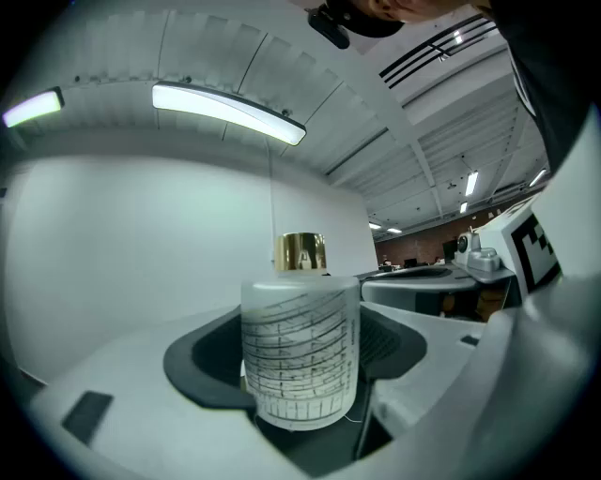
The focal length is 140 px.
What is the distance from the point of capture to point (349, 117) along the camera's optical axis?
1.117m

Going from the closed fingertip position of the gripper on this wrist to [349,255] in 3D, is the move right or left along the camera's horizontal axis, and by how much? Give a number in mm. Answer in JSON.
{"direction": "right", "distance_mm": 653}

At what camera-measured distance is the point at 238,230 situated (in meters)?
1.098

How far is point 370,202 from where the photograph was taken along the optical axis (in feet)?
9.612

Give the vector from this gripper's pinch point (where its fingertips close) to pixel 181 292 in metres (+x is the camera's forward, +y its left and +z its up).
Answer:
(0.644, 0.802, -0.300)

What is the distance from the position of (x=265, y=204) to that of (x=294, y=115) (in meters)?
0.914

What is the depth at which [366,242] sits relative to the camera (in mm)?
2169

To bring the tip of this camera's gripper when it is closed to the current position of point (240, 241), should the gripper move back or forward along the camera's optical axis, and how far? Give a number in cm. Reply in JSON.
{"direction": "forward", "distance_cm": 97.7}

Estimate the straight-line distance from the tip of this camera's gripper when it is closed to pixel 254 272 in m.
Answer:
1.065

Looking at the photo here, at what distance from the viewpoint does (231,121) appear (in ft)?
2.509

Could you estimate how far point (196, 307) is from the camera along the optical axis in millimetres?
784

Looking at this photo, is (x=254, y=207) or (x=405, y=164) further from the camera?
(x=405, y=164)

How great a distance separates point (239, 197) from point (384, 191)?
2.645 metres

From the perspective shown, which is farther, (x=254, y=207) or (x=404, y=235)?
(x=404, y=235)

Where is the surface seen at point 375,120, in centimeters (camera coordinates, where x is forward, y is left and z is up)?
(112.0, -78.3, 125.2)

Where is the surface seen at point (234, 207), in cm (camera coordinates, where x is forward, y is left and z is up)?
(112.3, 55.9, 27.1)

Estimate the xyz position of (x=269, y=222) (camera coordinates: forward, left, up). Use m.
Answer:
(1.279, 0.288, 0.155)

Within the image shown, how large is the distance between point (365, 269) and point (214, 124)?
254.6cm

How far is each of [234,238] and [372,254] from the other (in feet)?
6.761

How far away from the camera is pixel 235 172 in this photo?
1.205 meters

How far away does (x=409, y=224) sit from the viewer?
412.8cm

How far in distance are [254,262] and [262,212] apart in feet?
1.547

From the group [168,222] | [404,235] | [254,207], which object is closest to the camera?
[168,222]

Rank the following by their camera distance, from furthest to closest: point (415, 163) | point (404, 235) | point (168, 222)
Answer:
point (404, 235) > point (415, 163) > point (168, 222)

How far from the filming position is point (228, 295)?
0.928 m

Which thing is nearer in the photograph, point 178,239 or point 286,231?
point 178,239

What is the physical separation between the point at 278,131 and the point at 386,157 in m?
1.601
